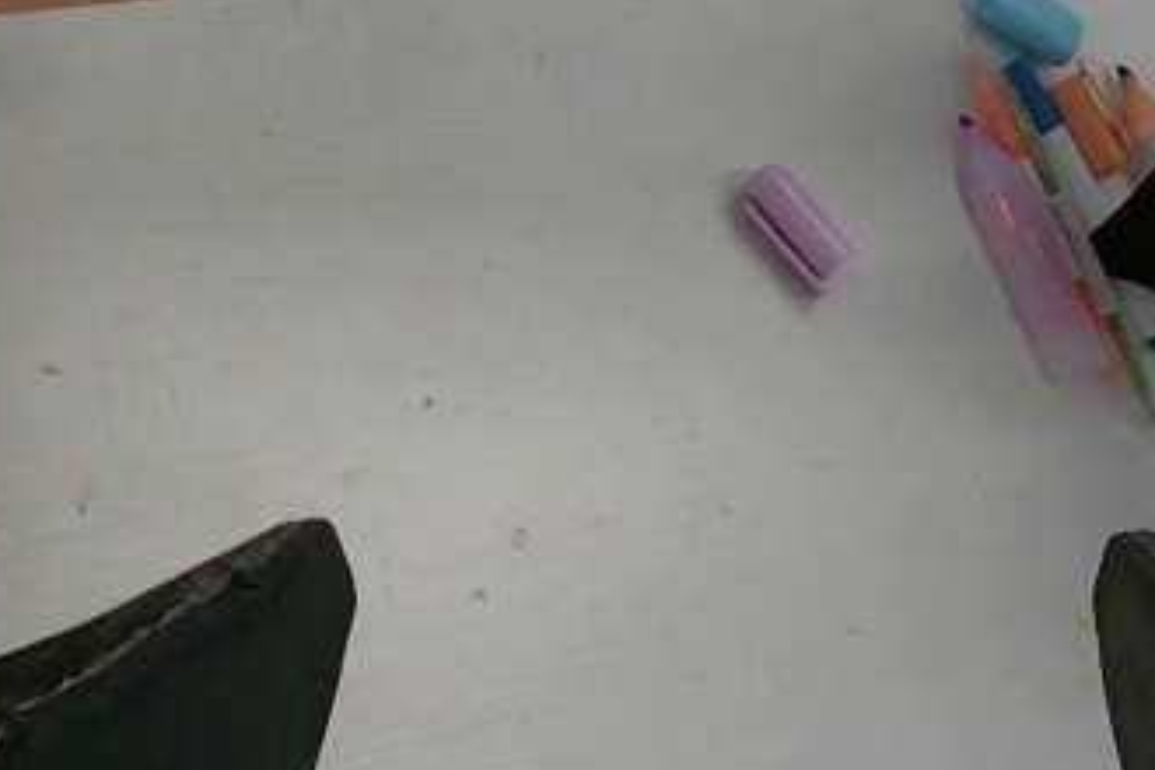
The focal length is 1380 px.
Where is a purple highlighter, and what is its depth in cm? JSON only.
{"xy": [785, 215], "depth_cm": 43.6}
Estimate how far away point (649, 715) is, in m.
0.390
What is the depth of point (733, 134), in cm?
45.6
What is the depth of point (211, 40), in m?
0.381
